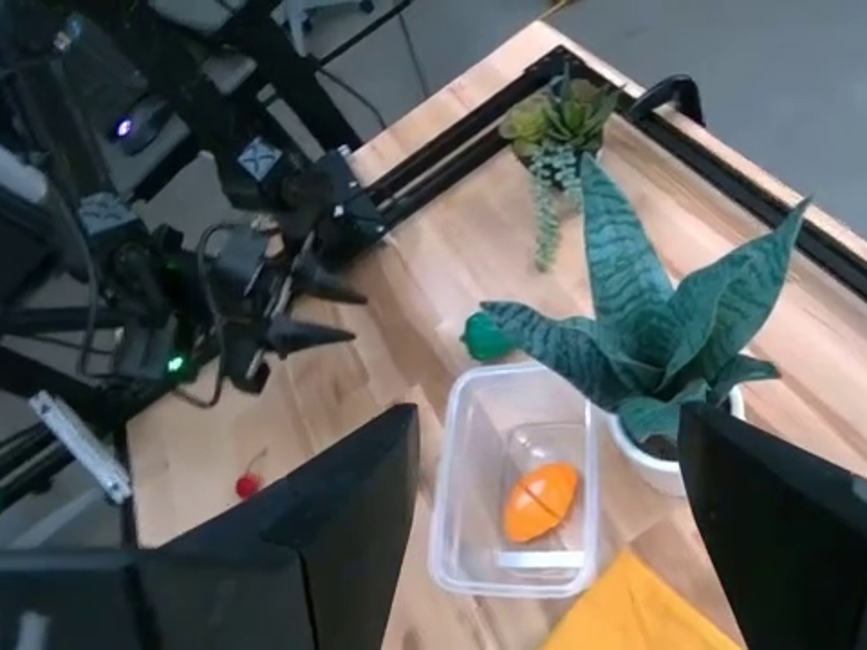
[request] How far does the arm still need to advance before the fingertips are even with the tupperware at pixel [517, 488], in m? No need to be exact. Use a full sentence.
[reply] Moving straight along its axis, the tool tip reaches the level of the tupperware at pixel [517, 488] after 0.31 metres.
